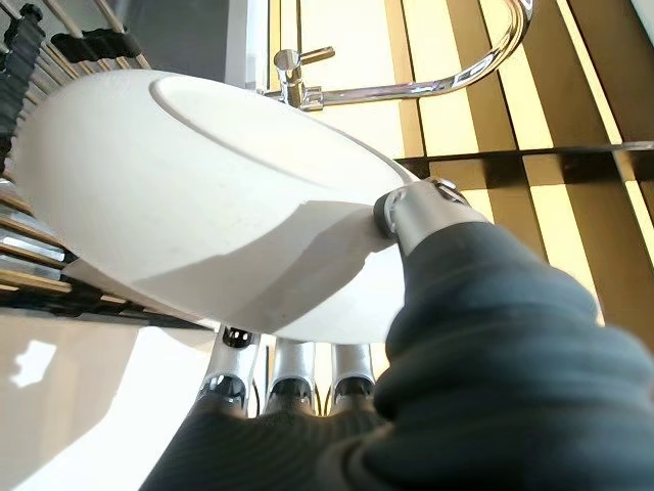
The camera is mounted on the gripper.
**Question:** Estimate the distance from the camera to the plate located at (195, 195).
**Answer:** 8.7 centimetres.

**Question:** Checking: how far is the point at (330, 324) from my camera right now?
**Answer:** 9.7 centimetres.

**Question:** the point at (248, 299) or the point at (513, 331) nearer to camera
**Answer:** The point at (513, 331).

